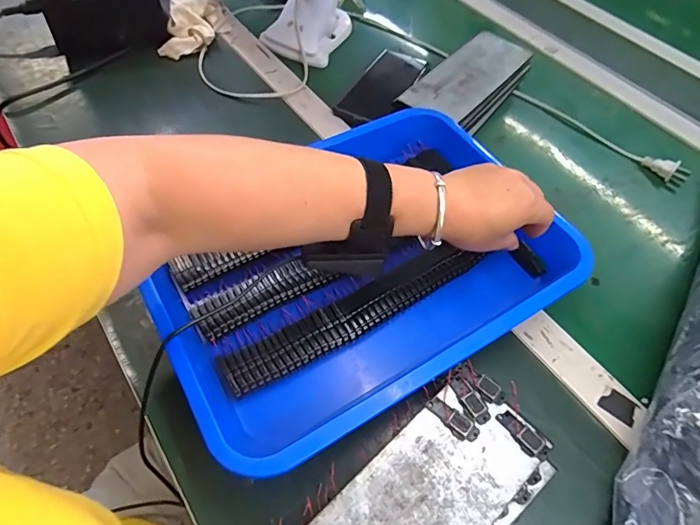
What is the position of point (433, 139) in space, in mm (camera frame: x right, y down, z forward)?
(96, -141, 520)

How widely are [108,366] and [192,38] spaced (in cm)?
89.6

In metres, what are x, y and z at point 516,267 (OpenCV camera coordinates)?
(0.162, 0.005, 0.442)

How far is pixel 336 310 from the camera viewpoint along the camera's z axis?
39.7cm

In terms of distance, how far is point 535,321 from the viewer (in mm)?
419

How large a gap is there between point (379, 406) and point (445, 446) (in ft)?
0.172

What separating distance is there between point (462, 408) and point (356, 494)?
9.6 cm

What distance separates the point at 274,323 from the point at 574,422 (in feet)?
0.862

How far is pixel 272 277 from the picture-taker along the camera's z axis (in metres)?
0.412

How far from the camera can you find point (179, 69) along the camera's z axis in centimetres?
62.5

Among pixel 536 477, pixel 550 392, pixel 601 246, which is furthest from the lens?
pixel 601 246

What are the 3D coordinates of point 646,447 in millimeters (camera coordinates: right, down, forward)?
(216, 135, 332)

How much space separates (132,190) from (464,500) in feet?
0.916

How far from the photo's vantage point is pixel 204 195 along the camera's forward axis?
0.865 feet

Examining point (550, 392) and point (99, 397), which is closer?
point (550, 392)

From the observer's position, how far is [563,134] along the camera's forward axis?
0.594m

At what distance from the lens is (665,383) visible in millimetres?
357

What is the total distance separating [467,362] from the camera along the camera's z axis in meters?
0.350

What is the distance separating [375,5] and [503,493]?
2.683 ft

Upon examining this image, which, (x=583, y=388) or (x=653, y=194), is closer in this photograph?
(x=583, y=388)

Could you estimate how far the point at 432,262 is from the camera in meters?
0.431

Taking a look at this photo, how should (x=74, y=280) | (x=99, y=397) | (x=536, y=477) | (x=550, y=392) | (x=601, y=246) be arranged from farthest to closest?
(x=99, y=397) → (x=601, y=246) → (x=550, y=392) → (x=536, y=477) → (x=74, y=280)

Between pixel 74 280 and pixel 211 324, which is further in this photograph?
pixel 211 324
